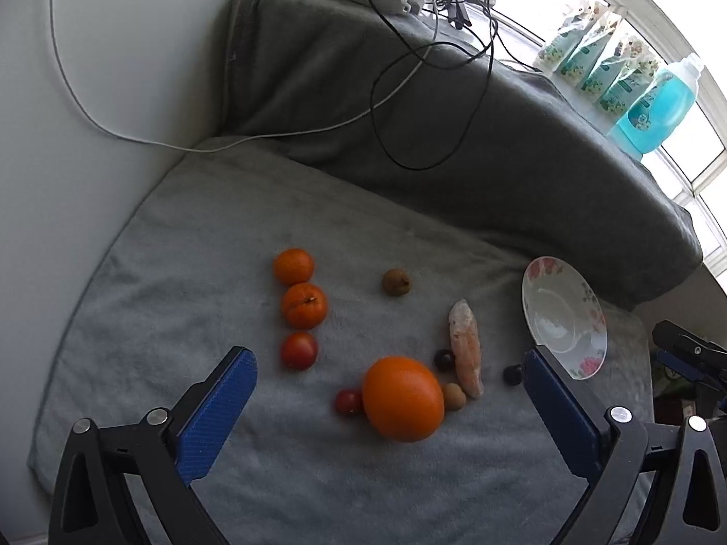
Question: Set the gripper width for the red cherry tomato at [300, 349]: how wide is it? Report lengths in millimeters.
Answer: 31mm

Question: Need depth of the grey blanket at [309, 495] from the camera. Report lengths in millimeters.
Answer: 194mm

Question: Which one is less deep in the scene, the dark round fruit at [443, 359] or the white floral plate?
Answer: The dark round fruit

Question: Give me the depth of the red cherry tomato at [300, 349]. Report lengths in millimeters.
Answer: 244mm

Question: Can you tell how far the small orange fruit at [295, 264] is from the camera? Report lengths in millimeters.
Answer: 276mm

